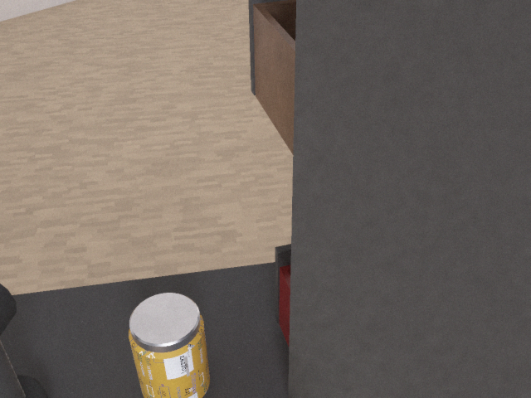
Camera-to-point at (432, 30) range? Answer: about 0.252 m
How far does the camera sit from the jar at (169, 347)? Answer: about 0.636 m
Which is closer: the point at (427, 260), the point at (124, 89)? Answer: the point at (427, 260)
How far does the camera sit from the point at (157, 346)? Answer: about 0.632 m
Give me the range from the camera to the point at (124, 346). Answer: about 0.791 m
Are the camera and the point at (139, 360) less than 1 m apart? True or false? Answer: true
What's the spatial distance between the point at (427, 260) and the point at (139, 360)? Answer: about 0.455 m
